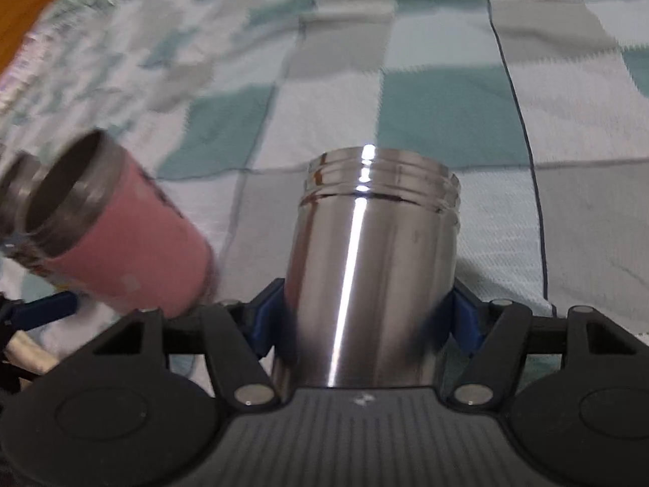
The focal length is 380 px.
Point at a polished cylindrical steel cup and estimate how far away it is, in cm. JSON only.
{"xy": [370, 271], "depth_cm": 10.7}
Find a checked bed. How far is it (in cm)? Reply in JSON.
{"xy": [591, 116], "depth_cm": 21.6}
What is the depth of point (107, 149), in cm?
15.6
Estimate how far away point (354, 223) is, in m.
0.11
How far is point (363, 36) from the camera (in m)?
0.34
